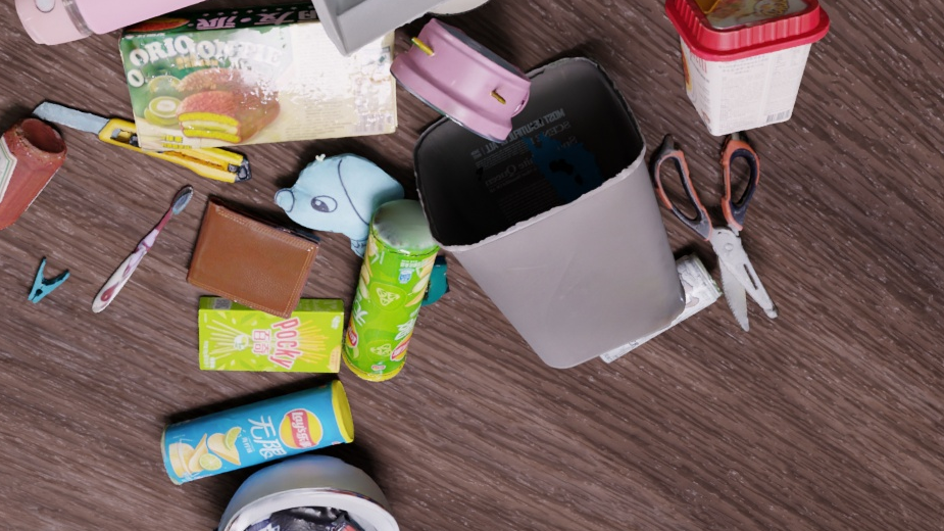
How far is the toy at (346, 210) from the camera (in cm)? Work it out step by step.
Opposite edges: (276, 192), (363, 254)
Real size parallel to the image plane ≈ 10.8 cm
Apparent size = √((363 - 276)² + (254 - 192)²) = 107 px
Focal length ≈ 940 px
Depth = focal length × real size / apparent size = 940 × 10.8 / 107 = 94.9 cm
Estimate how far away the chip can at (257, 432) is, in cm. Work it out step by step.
Opposite edges: (162, 455), (350, 409)
Real size parallel to the image plane ≈ 22.1 cm
Apparent size = √((350 - 162)² + (455 - 409)²) = 194 px
Depth = focal length × real size / apparent size = 940 × 22.1 / 194 = 107.1 cm
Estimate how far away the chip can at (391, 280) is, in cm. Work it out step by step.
Opposite edges: (414, 200), (372, 381)
Real size parallel to the image plane ≈ 18.8 cm
Apparent size = √((414 - 372)² + (381 - 200)²) = 186 px
Depth = focal length × real size / apparent size = 940 × 18.8 / 186 = 95.0 cm
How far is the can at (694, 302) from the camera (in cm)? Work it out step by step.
Opposite edges: (598, 356), (713, 280)
Real size parallel to the image plane ≈ 15.1 cm
Apparent size = √((713 - 598)² + (356 - 280)²) = 138 px
Depth = focal length × real size / apparent size = 940 × 15.1 / 138 = 102.9 cm
